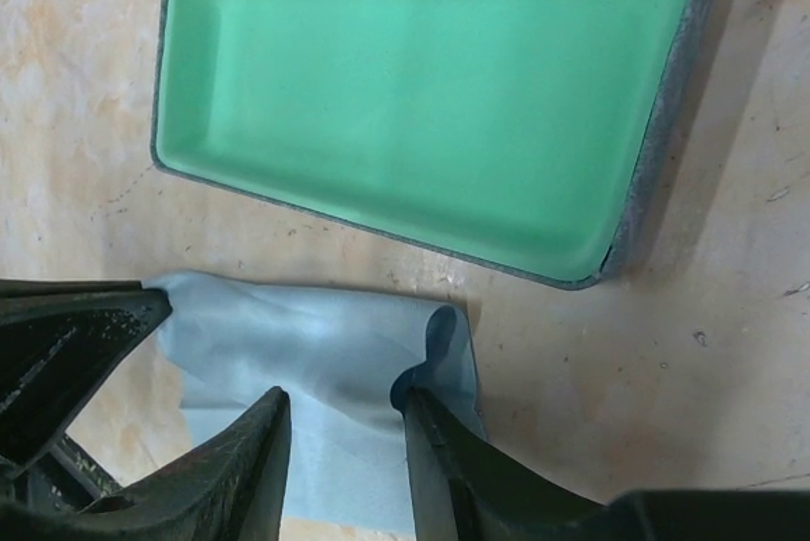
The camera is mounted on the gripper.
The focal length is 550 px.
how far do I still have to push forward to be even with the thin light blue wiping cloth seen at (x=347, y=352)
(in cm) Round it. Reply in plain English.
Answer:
Depth-wise, along the approach, the thin light blue wiping cloth seen at (x=347, y=352) lies in front of the fingers by 2 cm.
